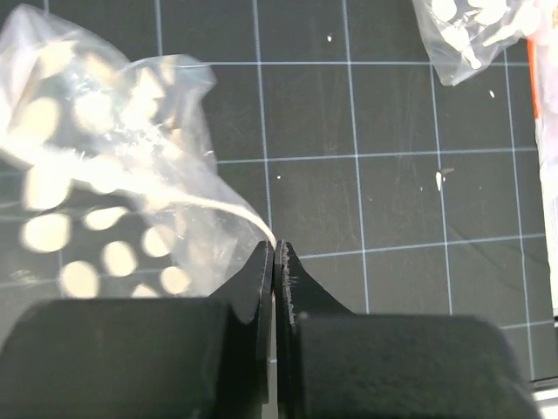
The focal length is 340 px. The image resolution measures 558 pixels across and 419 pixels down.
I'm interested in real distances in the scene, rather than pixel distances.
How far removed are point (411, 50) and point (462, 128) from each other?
11.3cm

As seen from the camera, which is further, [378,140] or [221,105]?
[378,140]

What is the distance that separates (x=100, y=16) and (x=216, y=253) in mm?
274

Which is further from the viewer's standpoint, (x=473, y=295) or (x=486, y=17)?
(x=473, y=295)

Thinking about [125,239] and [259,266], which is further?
[125,239]

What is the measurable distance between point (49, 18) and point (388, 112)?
37.3cm

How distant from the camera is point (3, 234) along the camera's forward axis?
1.080ft

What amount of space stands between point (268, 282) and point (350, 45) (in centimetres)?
37.2

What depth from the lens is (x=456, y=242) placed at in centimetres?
40.5

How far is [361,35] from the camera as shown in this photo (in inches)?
15.57

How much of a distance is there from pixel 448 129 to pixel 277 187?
22.1 cm

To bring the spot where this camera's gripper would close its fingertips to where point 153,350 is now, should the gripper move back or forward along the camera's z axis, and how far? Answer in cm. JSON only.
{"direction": "back", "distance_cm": 11.8}

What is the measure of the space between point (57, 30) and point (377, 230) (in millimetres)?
395

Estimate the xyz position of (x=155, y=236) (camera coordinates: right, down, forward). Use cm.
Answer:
(-12.6, 2.8, 34.6)

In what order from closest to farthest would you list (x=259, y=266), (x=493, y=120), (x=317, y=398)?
(x=317, y=398) < (x=259, y=266) < (x=493, y=120)

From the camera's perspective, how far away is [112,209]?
1.129 ft

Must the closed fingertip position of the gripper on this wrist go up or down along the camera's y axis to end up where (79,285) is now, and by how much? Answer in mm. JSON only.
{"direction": "down", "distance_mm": 59}

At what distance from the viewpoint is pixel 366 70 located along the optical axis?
39.5 centimetres

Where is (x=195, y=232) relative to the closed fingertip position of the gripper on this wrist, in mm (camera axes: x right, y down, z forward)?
(-77, 4, 172)

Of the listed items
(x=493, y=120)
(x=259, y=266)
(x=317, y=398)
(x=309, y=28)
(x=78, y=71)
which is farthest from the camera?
(x=493, y=120)

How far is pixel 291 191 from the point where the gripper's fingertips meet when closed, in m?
0.23

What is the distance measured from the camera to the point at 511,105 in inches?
16.74

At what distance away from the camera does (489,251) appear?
41.2cm

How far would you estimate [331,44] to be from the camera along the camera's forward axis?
1.277 feet

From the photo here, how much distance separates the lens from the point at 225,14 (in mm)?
371

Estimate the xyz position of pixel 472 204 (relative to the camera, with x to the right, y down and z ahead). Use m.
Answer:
(0.232, -0.005, 0.411)

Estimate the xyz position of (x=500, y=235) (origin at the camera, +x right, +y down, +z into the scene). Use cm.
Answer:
(27.0, 3.2, 41.5)
